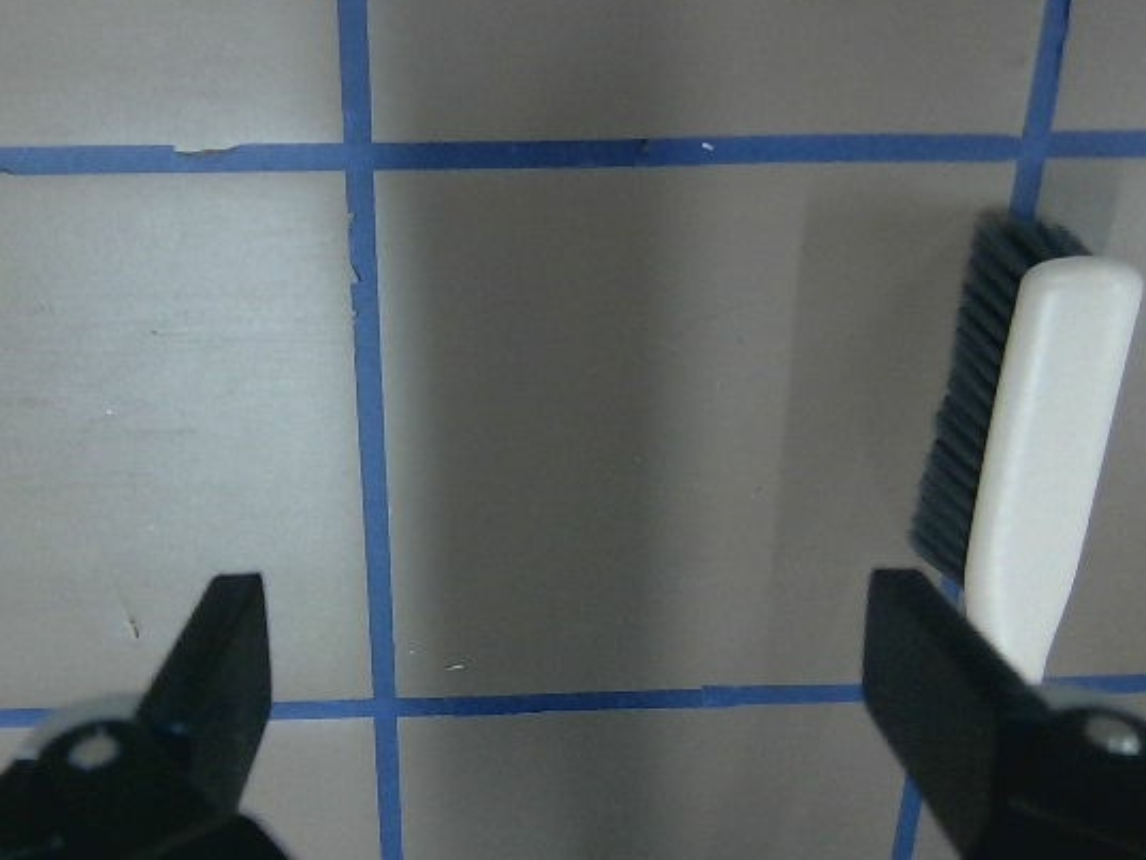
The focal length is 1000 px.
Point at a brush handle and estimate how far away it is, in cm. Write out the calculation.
Pixel: (1068, 342)
Edges: (987, 451), (1098, 477)
Apparent span = sqrt((1098 - 987)**2 + (477 - 451)**2) = 114 px
Physical span ~ 4.1 cm
Distance from the camera = focal length * physical span / apparent span = 1000 * 4.1 / 114 = 36.0 cm
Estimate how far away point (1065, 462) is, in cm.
35.8
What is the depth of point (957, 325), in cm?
38.4
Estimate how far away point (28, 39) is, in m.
0.335
